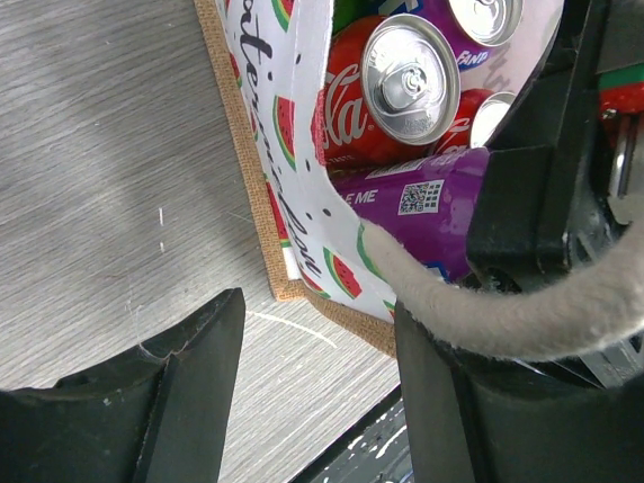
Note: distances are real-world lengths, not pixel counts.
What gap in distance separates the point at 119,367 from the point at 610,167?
0.094 m

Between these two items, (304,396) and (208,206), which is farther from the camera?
(304,396)

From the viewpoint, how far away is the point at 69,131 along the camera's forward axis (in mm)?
226

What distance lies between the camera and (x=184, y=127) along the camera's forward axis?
0.833ft

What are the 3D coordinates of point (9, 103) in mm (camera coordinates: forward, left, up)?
(213, 151, 67)

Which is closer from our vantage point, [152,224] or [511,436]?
[511,436]

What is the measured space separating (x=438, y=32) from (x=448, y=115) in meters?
0.035

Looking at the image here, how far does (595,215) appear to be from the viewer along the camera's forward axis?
7.3cm

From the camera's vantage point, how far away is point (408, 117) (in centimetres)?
18.6

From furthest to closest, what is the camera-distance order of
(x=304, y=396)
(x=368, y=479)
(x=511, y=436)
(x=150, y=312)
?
(x=368, y=479)
(x=304, y=396)
(x=150, y=312)
(x=511, y=436)

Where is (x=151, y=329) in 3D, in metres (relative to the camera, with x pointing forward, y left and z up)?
(0.253, 0.098, -0.051)

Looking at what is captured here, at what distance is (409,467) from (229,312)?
302mm

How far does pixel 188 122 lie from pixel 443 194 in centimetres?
16.5

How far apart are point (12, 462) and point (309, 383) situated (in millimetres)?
275

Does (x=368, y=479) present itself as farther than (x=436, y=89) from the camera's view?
Yes

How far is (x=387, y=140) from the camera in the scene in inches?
7.26

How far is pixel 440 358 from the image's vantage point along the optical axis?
0.091m

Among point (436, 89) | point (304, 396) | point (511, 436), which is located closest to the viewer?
point (511, 436)

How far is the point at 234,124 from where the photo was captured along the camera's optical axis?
265 mm

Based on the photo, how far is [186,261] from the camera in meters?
0.260

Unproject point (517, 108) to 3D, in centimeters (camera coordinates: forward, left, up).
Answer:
(15.3, -6.8, 4.6)

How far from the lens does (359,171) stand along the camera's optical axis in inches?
8.18

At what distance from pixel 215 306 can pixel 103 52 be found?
0.588 ft
